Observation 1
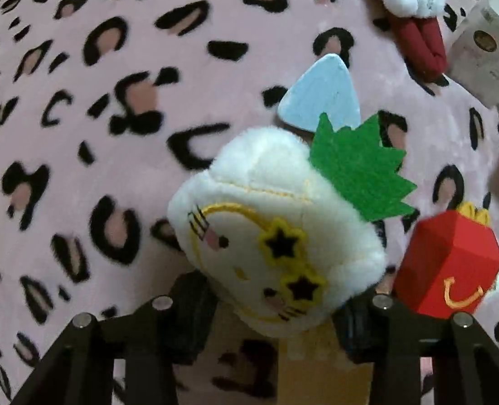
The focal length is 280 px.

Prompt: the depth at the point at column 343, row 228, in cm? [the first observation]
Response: 7.2 centimetres, roughly.

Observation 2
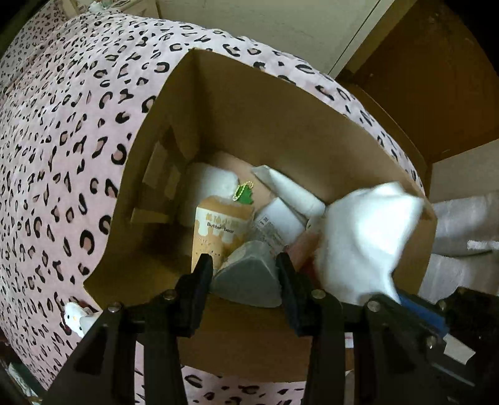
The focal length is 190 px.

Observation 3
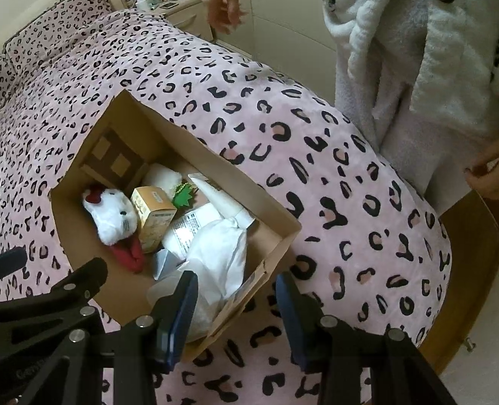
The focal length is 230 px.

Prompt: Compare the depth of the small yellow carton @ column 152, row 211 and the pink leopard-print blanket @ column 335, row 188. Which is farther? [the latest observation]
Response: The pink leopard-print blanket is more distant.

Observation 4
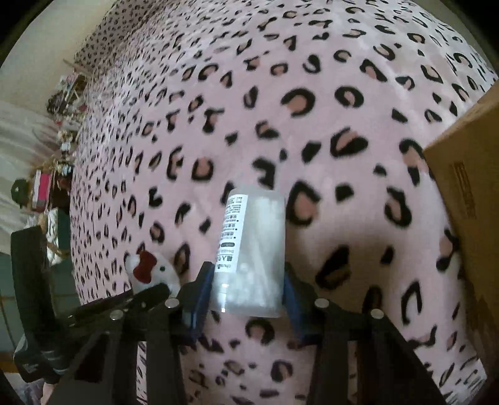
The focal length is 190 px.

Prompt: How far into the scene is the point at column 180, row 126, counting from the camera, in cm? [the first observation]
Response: Its depth is about 15.1 centimetres.

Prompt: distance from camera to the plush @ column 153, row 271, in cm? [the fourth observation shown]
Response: About 14.9 centimetres.

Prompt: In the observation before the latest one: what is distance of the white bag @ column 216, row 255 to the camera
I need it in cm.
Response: Close to 24.1 centimetres.

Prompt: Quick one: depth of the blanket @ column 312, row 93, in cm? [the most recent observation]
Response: I'd say 15.3 centimetres.

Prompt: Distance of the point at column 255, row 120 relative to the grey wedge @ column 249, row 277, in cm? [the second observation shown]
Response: Looks like 10.7 centimetres.

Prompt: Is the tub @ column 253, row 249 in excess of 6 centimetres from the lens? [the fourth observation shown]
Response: yes

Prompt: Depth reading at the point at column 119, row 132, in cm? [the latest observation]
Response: About 35.4 centimetres.

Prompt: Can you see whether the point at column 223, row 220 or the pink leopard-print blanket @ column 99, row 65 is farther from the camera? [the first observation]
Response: The pink leopard-print blanket @ column 99, row 65, by depth.

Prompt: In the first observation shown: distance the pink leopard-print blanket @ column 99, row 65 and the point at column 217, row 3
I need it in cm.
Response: Around 9.0 centimetres, point to point.

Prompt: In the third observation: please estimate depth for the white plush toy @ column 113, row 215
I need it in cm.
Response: I'd say 23.0 centimetres.

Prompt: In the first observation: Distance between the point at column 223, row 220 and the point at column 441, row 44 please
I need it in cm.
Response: It's about 20.9 centimetres.

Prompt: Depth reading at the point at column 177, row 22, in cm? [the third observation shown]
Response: It's about 108.6 centimetres away.

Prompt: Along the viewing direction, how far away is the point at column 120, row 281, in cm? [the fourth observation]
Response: Roughly 28.9 centimetres from the viewpoint.

